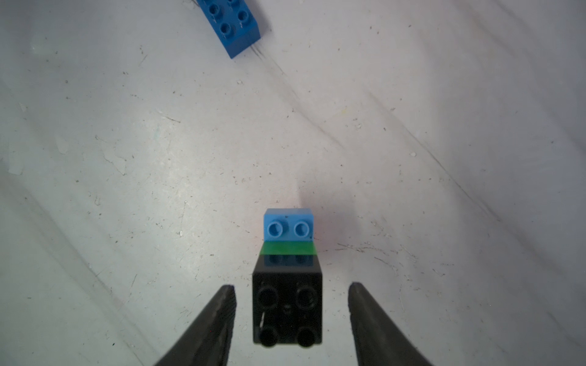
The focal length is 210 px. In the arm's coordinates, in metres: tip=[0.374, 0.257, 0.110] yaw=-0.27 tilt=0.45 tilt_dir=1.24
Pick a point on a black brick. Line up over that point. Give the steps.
Black brick: pixel (286, 303)
Where the gripper would land: (290, 296)
Offset right in the picture ≈ -0.002 m
Offset up in the picture ≈ -0.001 m
Picture right, in the arm's axes = (cos(yaw), sin(yaw)) = (cos(-0.27), sin(-0.27)) = (0.964, -0.267)
Picture up, in the arm's axes = (-sin(yaw), cos(yaw)) = (0.267, 0.964)
Move = offset right · picture right + offset up · picture up = -0.002 · (0.964, -0.267) + (-0.001) · (0.267, 0.964) = (-0.002, 0.000) m
New position = tip + move = (0.374, 0.257) + (-0.002, 0.000) = (0.372, 0.257) m
Length of the move = √((-0.002)² + 0.000²) = 0.002 m
Lined up already (within 0.02 m)? 0.002 < 0.02, so yes
